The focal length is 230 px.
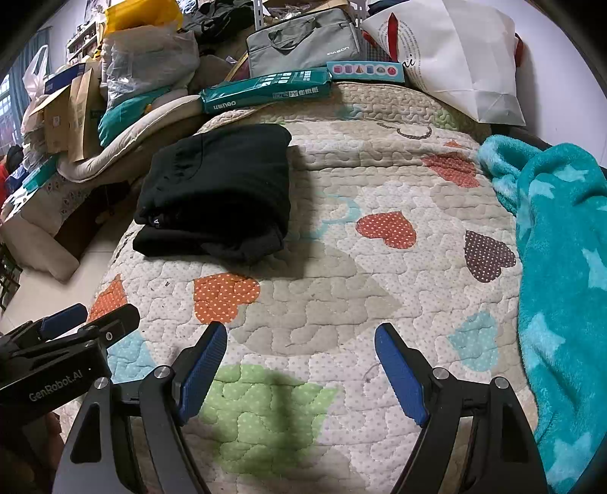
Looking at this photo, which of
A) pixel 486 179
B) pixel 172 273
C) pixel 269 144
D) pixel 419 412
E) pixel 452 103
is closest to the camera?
pixel 419 412

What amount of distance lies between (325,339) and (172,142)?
59.2 cm

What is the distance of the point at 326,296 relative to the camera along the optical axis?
0.612 feet

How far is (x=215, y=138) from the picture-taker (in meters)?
0.246

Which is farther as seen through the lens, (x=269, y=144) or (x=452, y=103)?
(x=452, y=103)

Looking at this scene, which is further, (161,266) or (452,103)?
(452,103)

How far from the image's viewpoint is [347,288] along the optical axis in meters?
0.190

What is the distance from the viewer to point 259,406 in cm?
13.0

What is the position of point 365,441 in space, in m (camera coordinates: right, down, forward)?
(0.040, 0.112, 0.109)

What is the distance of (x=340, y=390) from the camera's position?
135 mm

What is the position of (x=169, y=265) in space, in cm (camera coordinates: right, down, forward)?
(-13.4, 0.4, 21.2)

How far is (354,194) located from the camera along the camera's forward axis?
271 millimetres

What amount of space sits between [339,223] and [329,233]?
0.018m

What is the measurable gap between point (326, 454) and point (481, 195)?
34.7 centimetres

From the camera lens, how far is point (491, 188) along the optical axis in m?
0.252

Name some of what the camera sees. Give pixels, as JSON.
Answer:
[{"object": "teal star blanket", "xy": [558, 266]}]

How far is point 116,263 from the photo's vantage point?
23.3 cm

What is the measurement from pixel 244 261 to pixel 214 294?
4.0 cm
